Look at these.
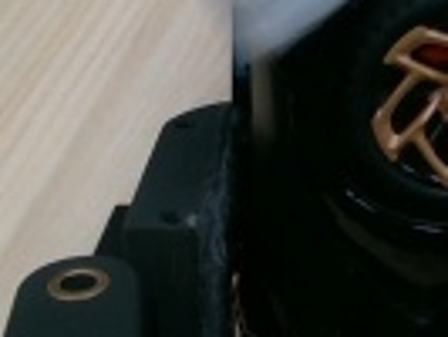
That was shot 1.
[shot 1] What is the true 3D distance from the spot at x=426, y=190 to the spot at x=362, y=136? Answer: 0.9 centimeters
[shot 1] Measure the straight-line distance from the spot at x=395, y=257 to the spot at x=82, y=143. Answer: 15.6 centimeters
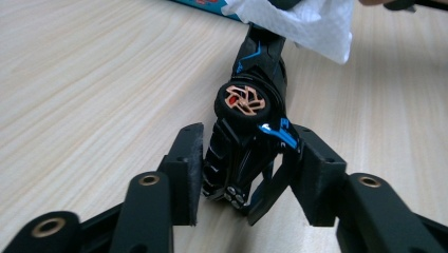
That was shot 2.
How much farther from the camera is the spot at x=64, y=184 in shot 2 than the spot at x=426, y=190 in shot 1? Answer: 5.7 centimeters
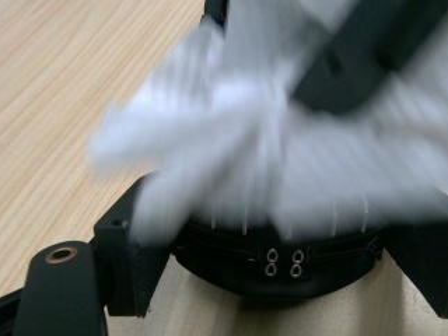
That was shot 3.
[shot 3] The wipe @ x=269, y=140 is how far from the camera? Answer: 6.5 centimeters
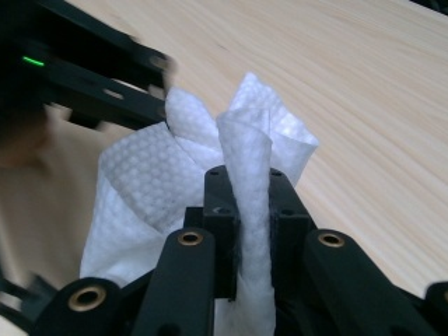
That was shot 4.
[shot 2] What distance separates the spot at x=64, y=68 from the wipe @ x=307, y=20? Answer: 19.7 centimeters
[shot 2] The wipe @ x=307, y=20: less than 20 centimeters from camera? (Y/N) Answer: Y
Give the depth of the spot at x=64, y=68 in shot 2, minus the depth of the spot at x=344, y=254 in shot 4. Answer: 13.4 centimeters
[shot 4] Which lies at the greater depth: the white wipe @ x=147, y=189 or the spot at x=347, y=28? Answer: The spot at x=347, y=28
